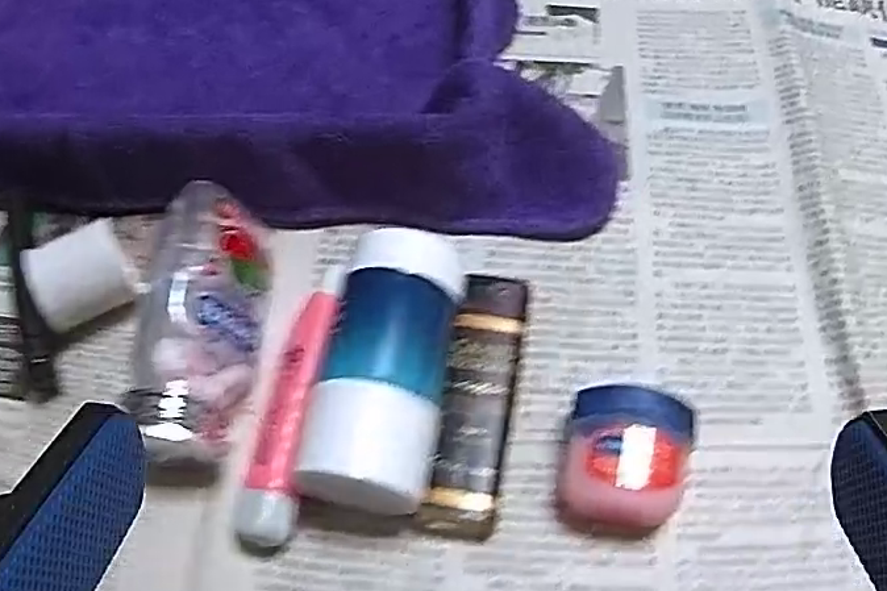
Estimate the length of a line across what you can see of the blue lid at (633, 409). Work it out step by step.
True size ≈ 3.3 cm
Opposite edges: (574, 403), (694, 416)
Size in the image = sqrt((694 - 574)^2 + (416 - 403)^2) = 121 px
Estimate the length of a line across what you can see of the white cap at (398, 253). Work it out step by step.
True size ≈ 3.1 cm
Opposite edges: (356, 242), (464, 272)
Size in the image = sqrt((464 - 356)^2 + (272 - 242)^2) = 112 px
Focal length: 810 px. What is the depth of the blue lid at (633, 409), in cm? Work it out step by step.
Depth = focal length * true size / size in the image = 810 * 3.3 / 121 = 22.1 cm
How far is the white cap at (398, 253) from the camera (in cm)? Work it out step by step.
Depth = focal length * true size / size in the image = 810 * 3.1 / 112 = 22.4 cm
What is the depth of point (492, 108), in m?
0.253
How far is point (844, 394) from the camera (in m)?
0.228
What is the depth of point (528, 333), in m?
0.244
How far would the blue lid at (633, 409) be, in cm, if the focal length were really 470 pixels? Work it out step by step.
Depth = focal length * true size / size in the image = 470 * 3.3 / 121 = 12.8 cm
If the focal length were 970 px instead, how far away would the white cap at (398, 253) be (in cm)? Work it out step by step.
Depth = focal length * true size / size in the image = 970 * 3.1 / 112 = 26.8 cm
